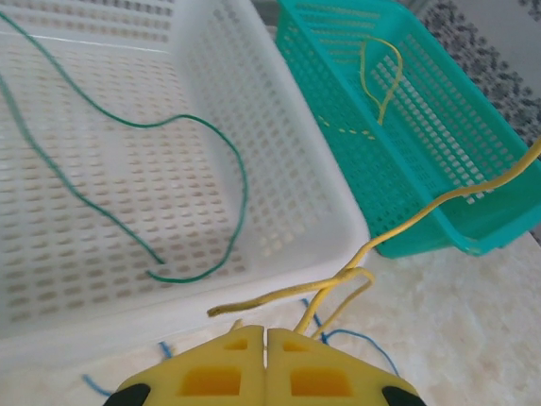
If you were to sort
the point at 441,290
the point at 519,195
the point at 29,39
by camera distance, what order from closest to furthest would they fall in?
the point at 29,39, the point at 441,290, the point at 519,195

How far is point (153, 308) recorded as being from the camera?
0.169 m

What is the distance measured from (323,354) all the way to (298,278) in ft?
0.448

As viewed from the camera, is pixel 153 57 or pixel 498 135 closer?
pixel 153 57

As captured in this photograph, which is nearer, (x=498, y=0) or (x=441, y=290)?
(x=441, y=290)

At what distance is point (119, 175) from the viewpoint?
1.009 ft

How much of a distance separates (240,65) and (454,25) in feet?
1.768

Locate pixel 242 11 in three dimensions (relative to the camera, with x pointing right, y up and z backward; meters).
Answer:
(-0.026, 0.177, -0.345)

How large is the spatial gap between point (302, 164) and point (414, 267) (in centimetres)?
21.5

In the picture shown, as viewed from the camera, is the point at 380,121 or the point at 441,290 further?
the point at 380,121

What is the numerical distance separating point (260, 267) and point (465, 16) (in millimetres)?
634

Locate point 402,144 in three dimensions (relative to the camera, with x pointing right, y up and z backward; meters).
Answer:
(0.190, 0.083, -0.539)

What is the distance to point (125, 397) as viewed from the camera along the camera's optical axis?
2.33 inches

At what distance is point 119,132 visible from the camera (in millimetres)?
330

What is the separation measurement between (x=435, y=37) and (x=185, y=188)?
2.061 ft

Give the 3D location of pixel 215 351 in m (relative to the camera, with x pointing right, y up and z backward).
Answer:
(-0.011, -0.031, -0.076)

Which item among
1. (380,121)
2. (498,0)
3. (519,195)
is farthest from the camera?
(498,0)

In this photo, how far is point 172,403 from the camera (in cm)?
5.8

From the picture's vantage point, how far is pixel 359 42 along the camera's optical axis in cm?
55.0

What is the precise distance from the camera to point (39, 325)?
229mm

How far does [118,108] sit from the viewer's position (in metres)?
0.343

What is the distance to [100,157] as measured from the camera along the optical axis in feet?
1.012

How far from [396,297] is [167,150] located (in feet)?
0.889
